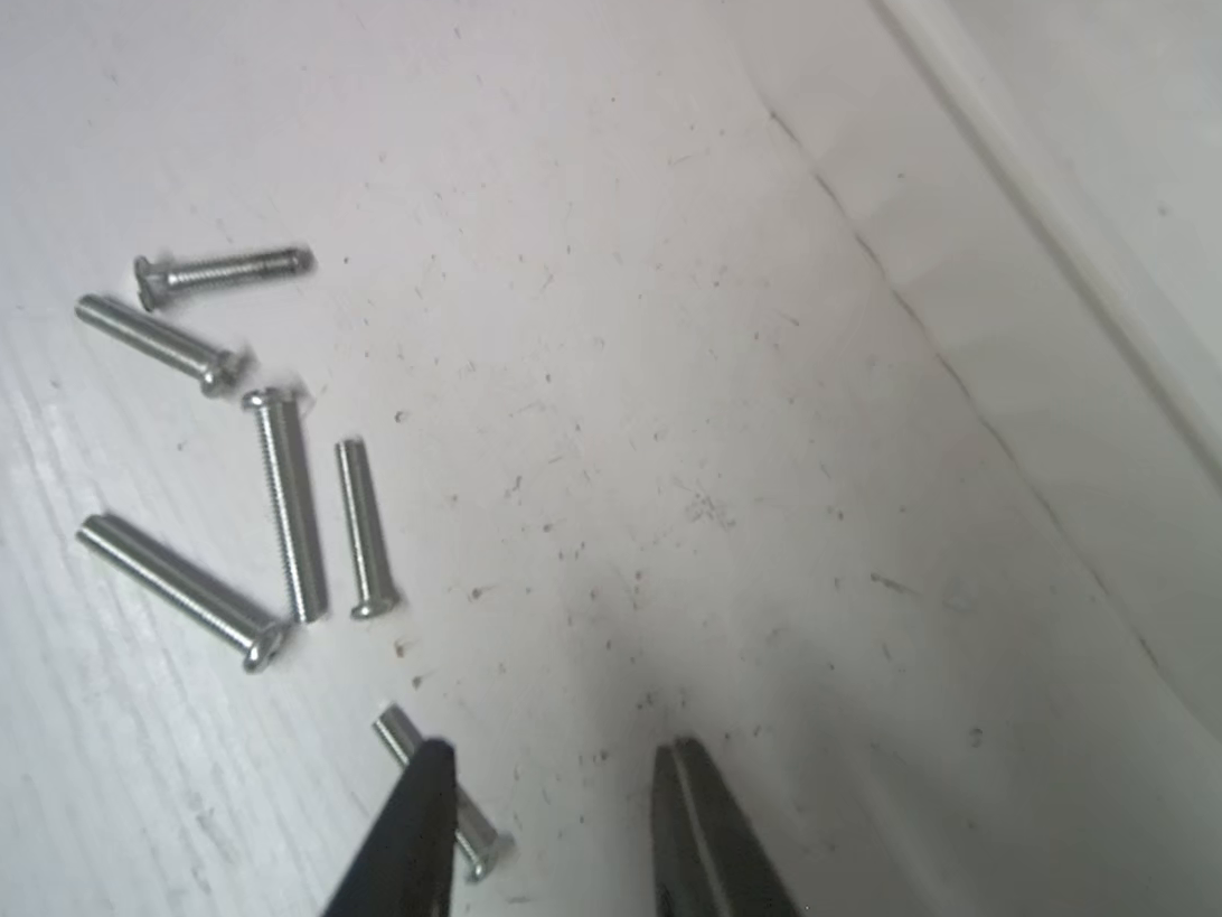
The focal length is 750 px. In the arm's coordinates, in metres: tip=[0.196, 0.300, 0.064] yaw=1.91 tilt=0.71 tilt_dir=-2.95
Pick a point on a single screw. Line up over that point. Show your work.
Single screw: pixel (477, 835)
Spot straight below the gripper: (518, 691)
Error right in the picture ≈ -0.007 m
Error up in the picture ≈ -0.023 m
Picture right, in the arm's axes = (cos(yaw), sin(yaw)) = (cos(1.91), sin(1.91)) = (-0.333, 0.943)
Picture up, in the arm's axes = (-sin(yaw), cos(yaw)) = (-0.943, -0.333)
Move = error right · picture right + error up · picture up = -0.007 · (-0.333, 0.943) + (-0.023) · (-0.943, -0.333) = (0.024, 0.001) m
Goal = tip + move = (0.196, 0.300) + (0.024, 0.001) = (0.220, 0.301) m
Distance to move = √(0.024² + 0.001²) = 0.024 m
Lined up to begin with (within 0.02 m)? 0.024 ≥ 0.02, so no
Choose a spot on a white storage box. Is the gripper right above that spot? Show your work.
White storage box: pixel (927, 29)
Spot straight below the gripper: (518, 691)
Error right in the picture ≈ 0.053 m
Error up in the picture ≈ 0.097 m
Picture right, in the arm's axes = (cos(yaw), sin(yaw)) = (cos(1.91), sin(1.91)) = (-0.333, 0.943)
Picture up, in the arm's axes = (-sin(yaw), cos(yaw)) = (-0.943, -0.333)
Move = error right · picture right + error up · picture up = 0.053 · (-0.333, 0.943) + 0.097 · (-0.943, -0.333) = (-0.109, 0.018) m
Goal = tip + move = (0.196, 0.300) + (-0.109, 0.018) = (0.087, 0.318) m
Distance to move = √((-0.109)² + 0.018²) = 0.110 m
Lined up (within 0.02 m)? 0.110 ≥ 0.02, so no
